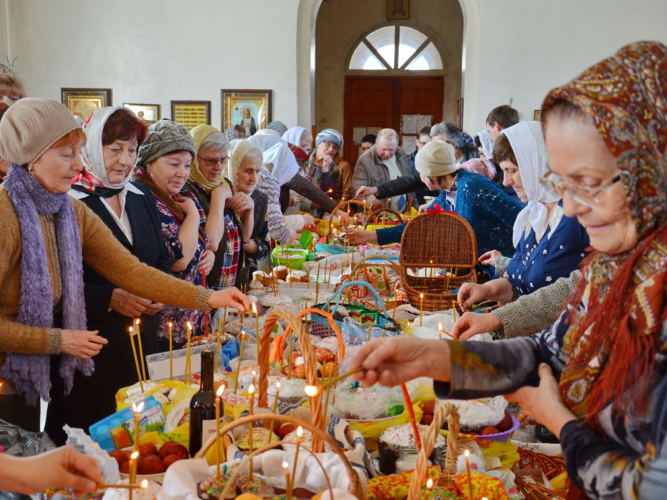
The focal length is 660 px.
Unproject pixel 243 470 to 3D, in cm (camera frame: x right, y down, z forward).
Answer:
(-18, 45, 133)

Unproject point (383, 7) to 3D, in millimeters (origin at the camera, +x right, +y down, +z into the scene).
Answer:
(971, -4748, 12829)

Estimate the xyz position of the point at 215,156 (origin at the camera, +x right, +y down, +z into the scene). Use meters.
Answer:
(-0.59, -0.46, 3.25)

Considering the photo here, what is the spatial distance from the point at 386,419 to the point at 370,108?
12.0 metres

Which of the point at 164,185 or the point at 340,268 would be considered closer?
the point at 164,185

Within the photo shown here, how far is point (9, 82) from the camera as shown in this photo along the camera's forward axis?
332 cm

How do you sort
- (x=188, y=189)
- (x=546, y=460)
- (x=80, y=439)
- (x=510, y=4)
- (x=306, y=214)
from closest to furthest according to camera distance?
(x=80, y=439)
(x=546, y=460)
(x=188, y=189)
(x=306, y=214)
(x=510, y=4)

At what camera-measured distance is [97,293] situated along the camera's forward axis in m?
2.25

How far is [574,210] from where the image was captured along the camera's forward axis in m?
1.02

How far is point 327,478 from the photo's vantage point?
3.59ft

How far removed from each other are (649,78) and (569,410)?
0.53 meters

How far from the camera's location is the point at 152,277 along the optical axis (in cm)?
222

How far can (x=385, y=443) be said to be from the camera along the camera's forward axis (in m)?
1.54

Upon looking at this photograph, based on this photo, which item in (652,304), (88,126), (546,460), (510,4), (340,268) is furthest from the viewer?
(510,4)

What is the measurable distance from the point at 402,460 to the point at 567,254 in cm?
110

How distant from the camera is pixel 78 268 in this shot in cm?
207

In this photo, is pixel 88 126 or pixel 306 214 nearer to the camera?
pixel 88 126

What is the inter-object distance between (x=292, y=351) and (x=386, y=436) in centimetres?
70

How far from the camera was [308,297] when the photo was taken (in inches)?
124

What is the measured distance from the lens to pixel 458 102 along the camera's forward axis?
1111 cm

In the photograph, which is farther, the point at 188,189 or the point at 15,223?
the point at 188,189

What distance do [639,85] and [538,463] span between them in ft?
3.78

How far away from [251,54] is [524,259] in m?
8.02
